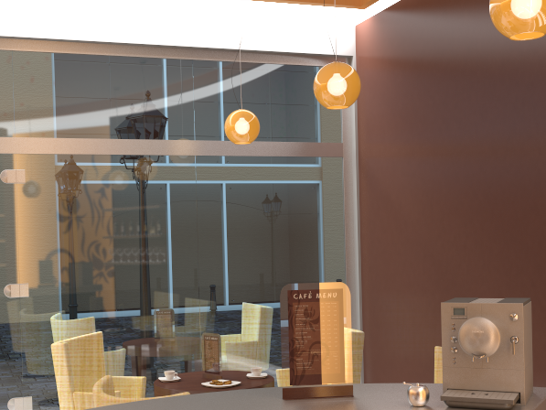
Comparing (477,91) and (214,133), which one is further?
(214,133)

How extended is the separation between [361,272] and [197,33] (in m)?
2.82

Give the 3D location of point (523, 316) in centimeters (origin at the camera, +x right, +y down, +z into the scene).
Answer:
(83, 37, 271)

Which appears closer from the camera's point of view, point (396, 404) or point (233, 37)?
point (396, 404)

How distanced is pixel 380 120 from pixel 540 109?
238 cm

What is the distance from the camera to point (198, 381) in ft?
18.9

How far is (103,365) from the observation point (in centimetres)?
607

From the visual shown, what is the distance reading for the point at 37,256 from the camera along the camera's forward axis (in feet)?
23.2

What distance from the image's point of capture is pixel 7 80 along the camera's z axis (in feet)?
23.2

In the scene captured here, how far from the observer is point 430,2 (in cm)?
698

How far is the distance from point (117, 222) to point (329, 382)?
4768mm

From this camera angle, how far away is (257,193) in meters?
7.88

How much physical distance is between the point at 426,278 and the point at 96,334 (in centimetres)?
285

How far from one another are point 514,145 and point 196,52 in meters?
3.24

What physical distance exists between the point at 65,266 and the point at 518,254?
3848 mm

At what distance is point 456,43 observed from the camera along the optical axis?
6.59 m

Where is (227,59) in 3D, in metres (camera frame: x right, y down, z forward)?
(-0.44, -1.38, 7.83)

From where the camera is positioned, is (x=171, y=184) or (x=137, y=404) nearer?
(x=137, y=404)

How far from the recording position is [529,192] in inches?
222

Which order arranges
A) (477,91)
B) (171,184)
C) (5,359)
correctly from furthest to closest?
(171,184) > (5,359) > (477,91)

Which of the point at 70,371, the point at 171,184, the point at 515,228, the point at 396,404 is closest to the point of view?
the point at 396,404

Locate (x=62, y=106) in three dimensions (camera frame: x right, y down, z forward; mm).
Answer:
(-1878, -876, 7240)

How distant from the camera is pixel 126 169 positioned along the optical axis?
7.42m
